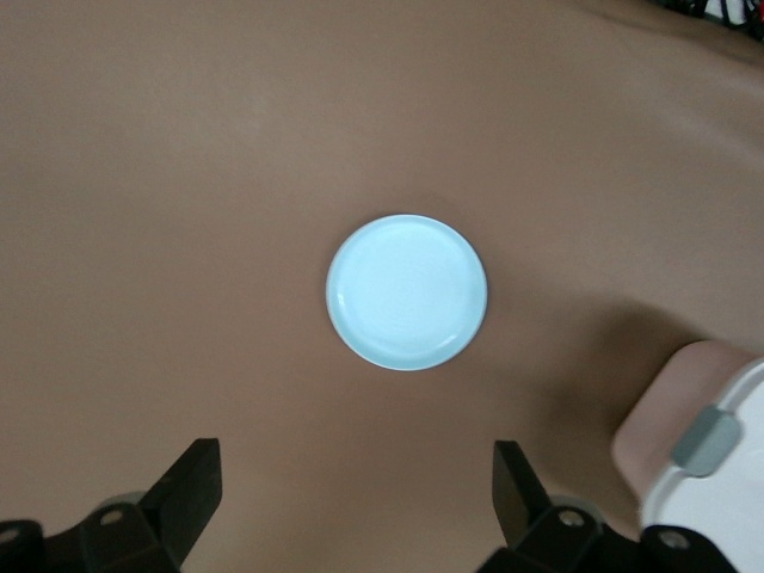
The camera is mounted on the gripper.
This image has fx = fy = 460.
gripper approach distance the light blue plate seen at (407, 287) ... 0.396 meters
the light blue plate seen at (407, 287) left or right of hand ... right
